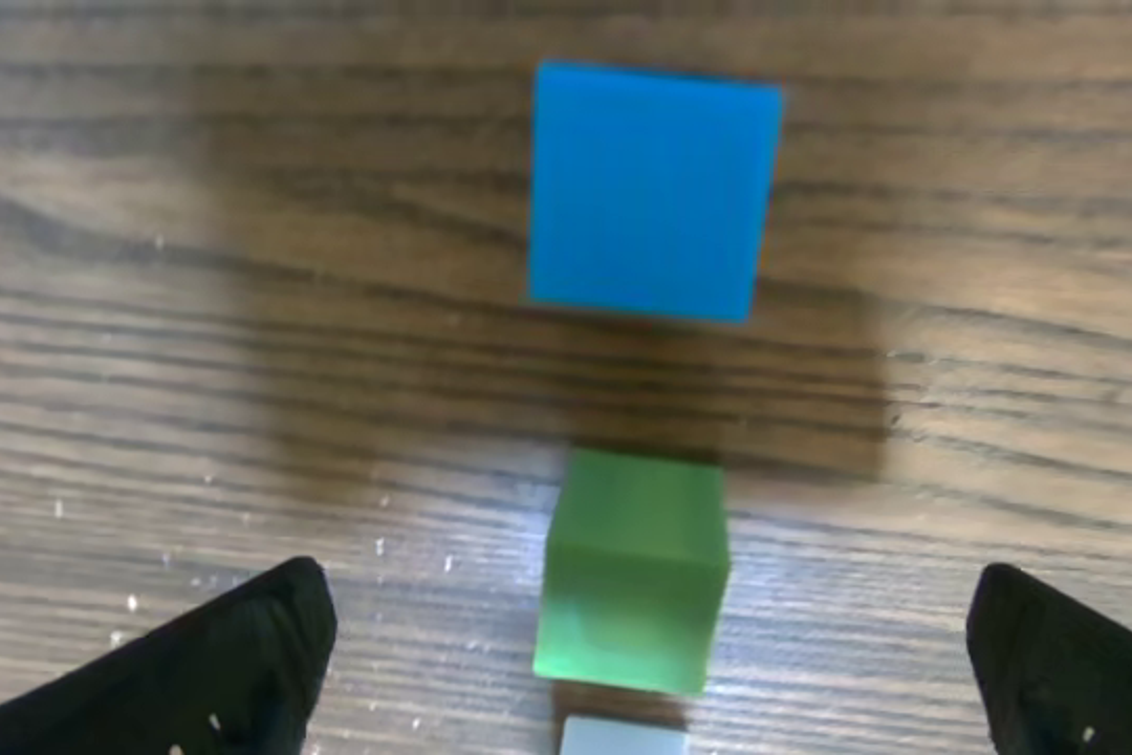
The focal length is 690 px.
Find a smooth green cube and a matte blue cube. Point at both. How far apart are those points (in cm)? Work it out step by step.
Smooth green cube: pixel (636, 571), depth ≈ 9.6 cm
Matte blue cube: pixel (652, 191), depth ≈ 7.7 cm
Difference across the image ≈ 4.8 cm
Depth difference = 9.6 - 7.7 = 1.9 cm
Distance = sqrt(difference across the image^2 + depth difference^2) = sqrt(4.8^2 + 1.9^2) = 5.2 cm
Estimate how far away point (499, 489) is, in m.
0.121
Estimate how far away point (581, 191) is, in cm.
7.7
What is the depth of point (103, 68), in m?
0.099
